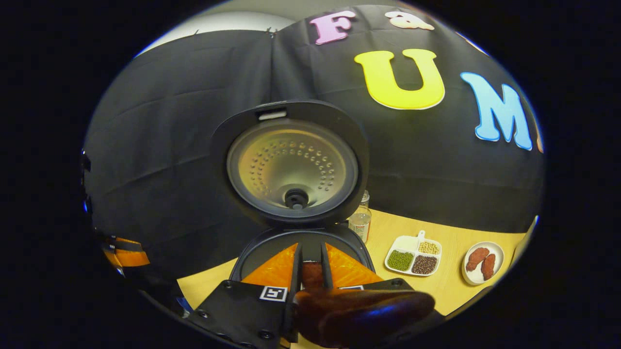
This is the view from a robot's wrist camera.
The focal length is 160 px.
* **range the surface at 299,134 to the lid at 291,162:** 5.1 cm
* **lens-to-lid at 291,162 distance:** 21.5 cm
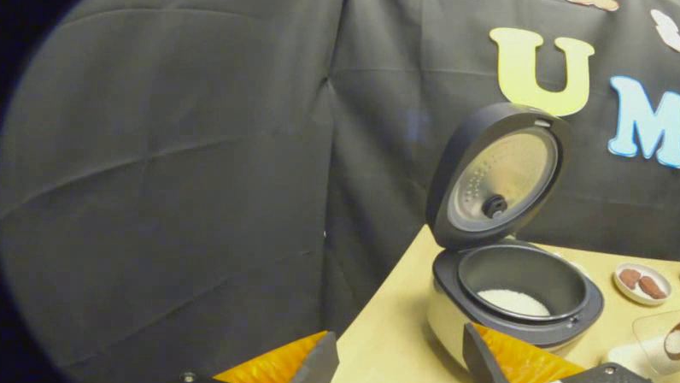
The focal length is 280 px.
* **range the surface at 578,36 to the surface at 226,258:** 127.6 cm
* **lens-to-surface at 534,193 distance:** 37.0 cm
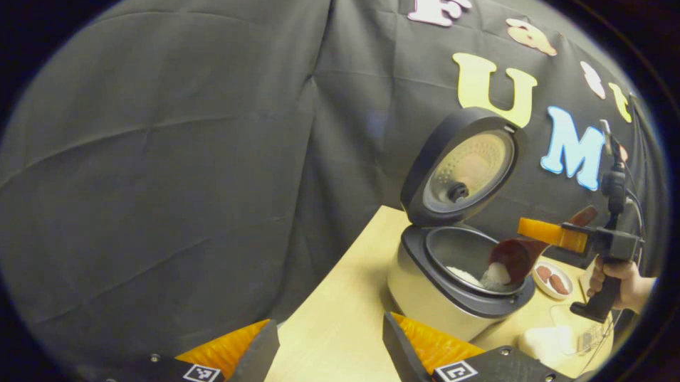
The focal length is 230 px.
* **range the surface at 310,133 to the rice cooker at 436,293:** 78.8 cm
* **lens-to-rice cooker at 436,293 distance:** 27.7 cm
